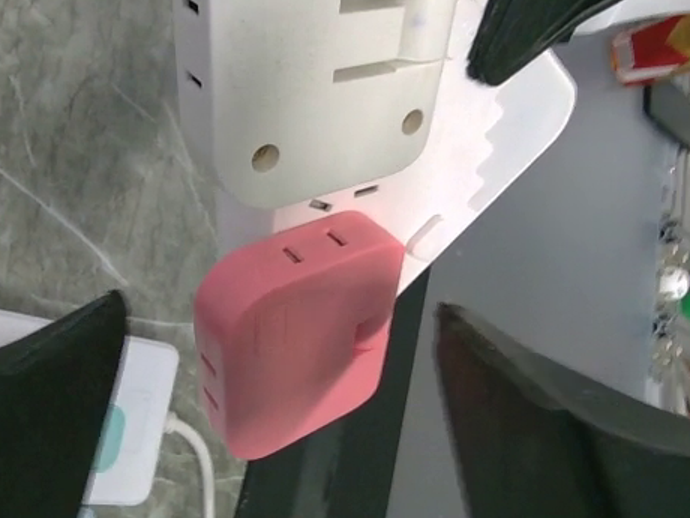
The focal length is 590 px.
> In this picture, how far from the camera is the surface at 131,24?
Approx. 12.5 inches.
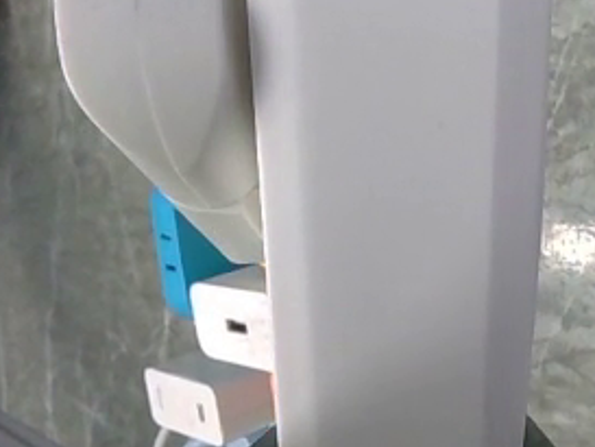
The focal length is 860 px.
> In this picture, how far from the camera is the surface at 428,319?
Approx. 3.6 inches.
